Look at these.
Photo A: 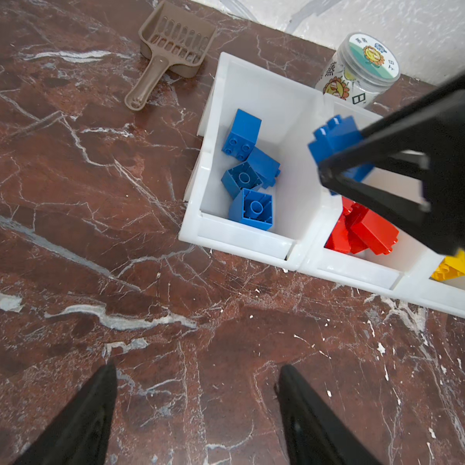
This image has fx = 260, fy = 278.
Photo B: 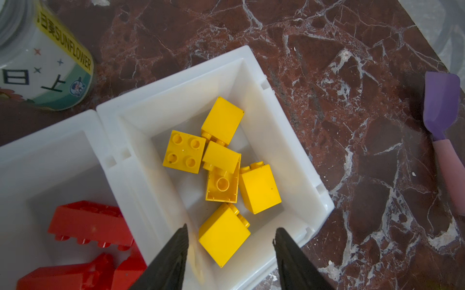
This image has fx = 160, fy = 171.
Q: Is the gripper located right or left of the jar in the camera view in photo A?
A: left
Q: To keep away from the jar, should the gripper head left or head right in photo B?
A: right
